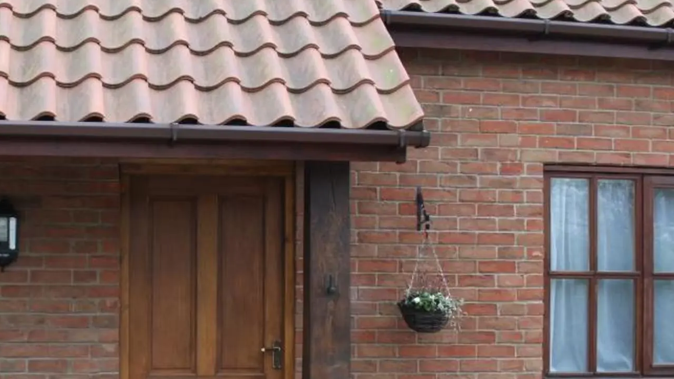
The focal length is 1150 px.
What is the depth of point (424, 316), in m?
6.344
